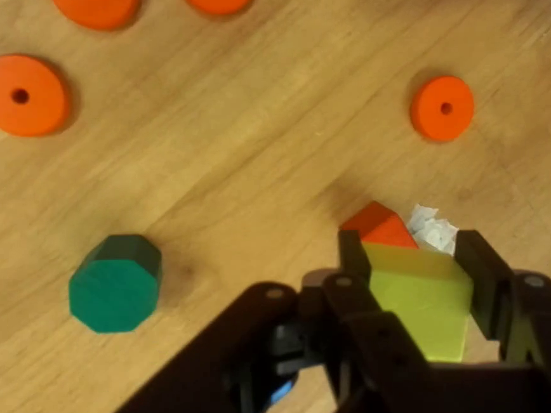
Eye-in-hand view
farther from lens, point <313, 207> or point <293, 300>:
point <313, 207>
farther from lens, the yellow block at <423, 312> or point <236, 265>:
point <236, 265>
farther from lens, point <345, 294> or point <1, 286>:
point <1, 286>
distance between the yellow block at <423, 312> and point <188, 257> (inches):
6
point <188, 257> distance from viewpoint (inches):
10
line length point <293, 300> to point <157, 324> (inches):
7
